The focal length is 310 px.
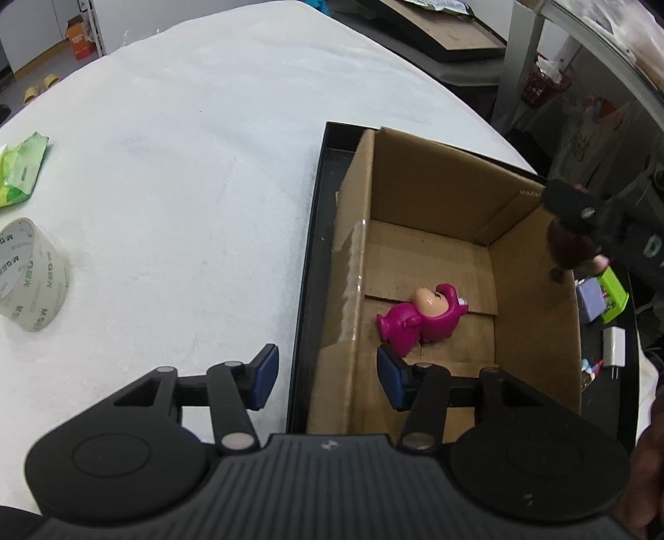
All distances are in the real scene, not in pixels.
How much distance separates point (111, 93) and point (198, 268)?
32.9 cm

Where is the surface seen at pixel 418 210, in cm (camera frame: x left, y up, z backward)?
(-6.7, 5.0, -22.3)

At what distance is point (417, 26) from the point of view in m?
0.402

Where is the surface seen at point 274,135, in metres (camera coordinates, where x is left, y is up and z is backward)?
(0.054, 0.139, -0.276)

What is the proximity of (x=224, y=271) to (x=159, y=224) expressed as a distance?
2.93 inches

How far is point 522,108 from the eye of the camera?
0.510 metres

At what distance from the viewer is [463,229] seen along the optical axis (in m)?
0.234

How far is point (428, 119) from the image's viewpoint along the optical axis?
0.319 m

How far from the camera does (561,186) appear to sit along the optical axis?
0.346ft

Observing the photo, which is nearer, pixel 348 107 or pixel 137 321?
pixel 137 321

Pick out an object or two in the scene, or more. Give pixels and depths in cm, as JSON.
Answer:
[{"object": "pink figurine", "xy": [419, 317], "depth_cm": 19.3}, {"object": "cardboard box", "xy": [431, 232], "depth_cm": 24.5}]

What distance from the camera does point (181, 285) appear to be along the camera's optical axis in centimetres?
20.7

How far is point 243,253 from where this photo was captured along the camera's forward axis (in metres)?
0.223

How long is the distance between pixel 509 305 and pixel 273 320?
180 mm

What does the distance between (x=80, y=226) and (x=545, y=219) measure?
38.6 centimetres

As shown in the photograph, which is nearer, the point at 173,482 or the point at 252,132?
the point at 173,482

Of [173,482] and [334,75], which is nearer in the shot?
[173,482]

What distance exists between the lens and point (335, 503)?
0.140 feet
